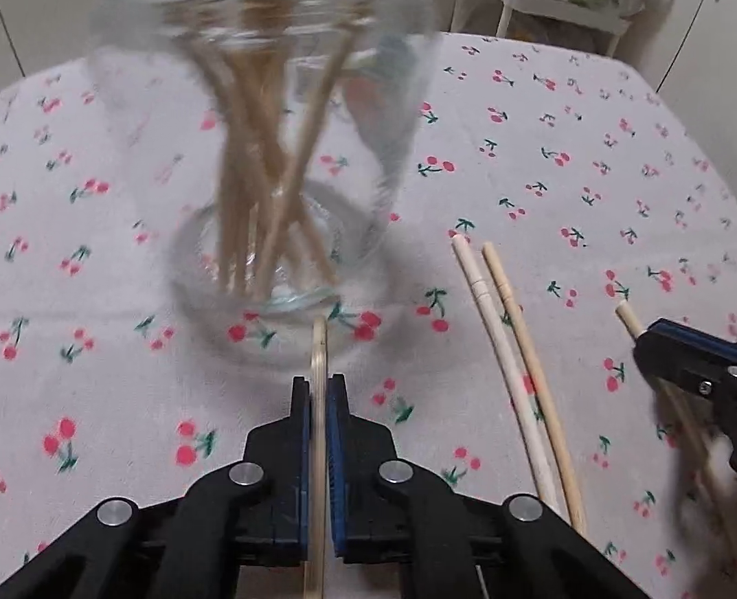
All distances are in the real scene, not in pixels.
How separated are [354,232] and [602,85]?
25.6 cm

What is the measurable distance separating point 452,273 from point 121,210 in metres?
0.14

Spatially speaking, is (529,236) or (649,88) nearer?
(529,236)

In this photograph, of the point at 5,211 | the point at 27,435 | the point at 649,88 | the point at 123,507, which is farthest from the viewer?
the point at 649,88

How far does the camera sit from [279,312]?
141 mm

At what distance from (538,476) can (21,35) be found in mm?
1197

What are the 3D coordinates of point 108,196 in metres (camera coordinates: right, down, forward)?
(-0.110, -0.044, 0.152)

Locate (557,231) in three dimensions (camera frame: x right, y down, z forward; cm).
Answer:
(8.8, -3.0, 18.1)

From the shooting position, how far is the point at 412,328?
14.7 centimetres

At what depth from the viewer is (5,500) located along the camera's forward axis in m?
0.09

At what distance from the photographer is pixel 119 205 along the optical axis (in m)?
0.15

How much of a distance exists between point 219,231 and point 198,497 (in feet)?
0.25

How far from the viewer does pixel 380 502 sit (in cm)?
7.7

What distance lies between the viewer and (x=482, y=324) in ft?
0.50

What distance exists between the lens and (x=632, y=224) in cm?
19.4

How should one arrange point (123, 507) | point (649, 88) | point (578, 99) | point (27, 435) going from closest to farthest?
point (123, 507)
point (27, 435)
point (578, 99)
point (649, 88)

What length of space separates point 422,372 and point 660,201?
0.637 feet

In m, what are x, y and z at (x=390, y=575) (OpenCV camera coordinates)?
(0.009, 0.082, 0.107)

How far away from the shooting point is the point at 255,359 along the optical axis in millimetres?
132

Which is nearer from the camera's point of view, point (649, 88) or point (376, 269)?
point (376, 269)

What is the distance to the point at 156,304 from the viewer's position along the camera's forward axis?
13.4 centimetres

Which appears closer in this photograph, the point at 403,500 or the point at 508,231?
the point at 403,500

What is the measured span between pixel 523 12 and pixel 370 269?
77.1cm
